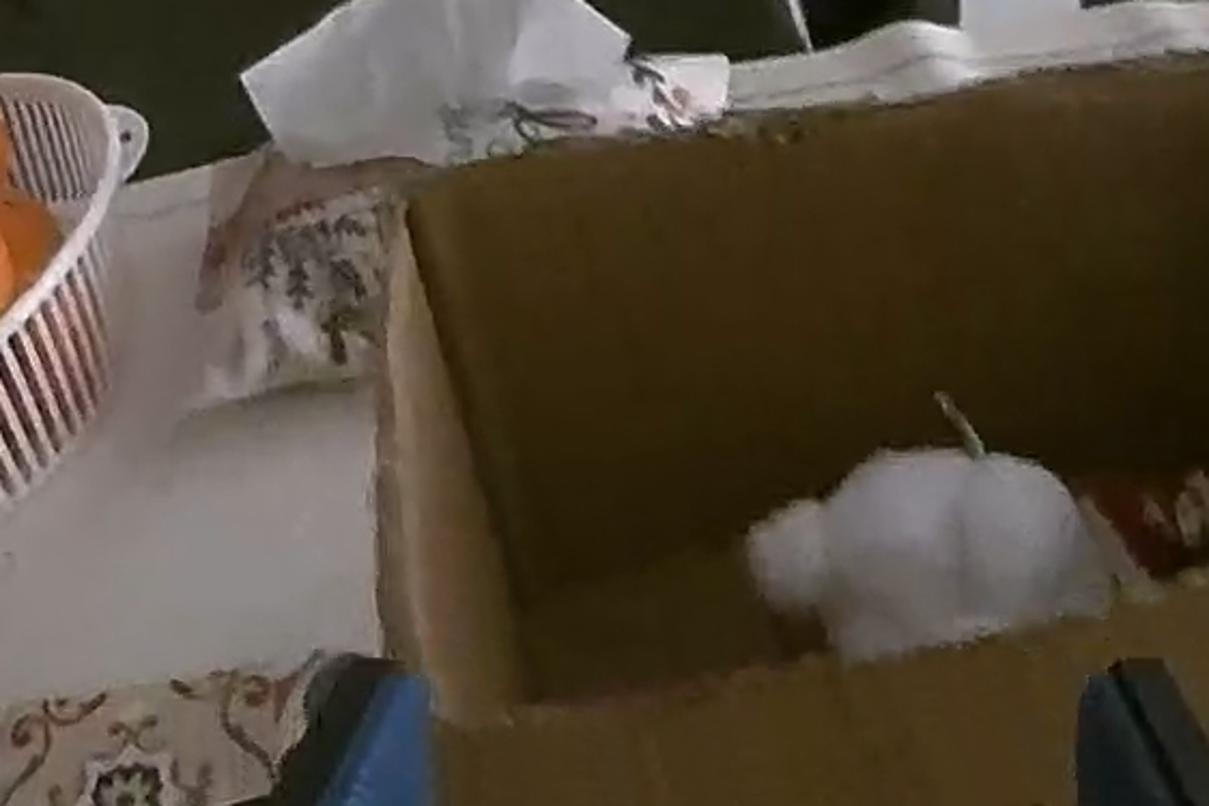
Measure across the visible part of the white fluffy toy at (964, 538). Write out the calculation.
Actual size ≈ 8.0 cm
Opposite edges: (754, 584), (1094, 511)
Size in pixels = sqrt((1094 - 754)^2 + (584 - 511)^2) = 348 px
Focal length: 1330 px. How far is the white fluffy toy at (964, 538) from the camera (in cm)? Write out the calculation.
Depth = focal length * actual size / size in pixels = 1330 * 8.0 / 348 = 30.6 cm
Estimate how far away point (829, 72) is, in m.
0.604
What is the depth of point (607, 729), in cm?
18.2
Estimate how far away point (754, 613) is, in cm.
36.4
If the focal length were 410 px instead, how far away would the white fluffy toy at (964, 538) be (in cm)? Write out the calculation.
Depth = focal length * actual size / size in pixels = 410 * 8.0 / 348 = 9.4 cm
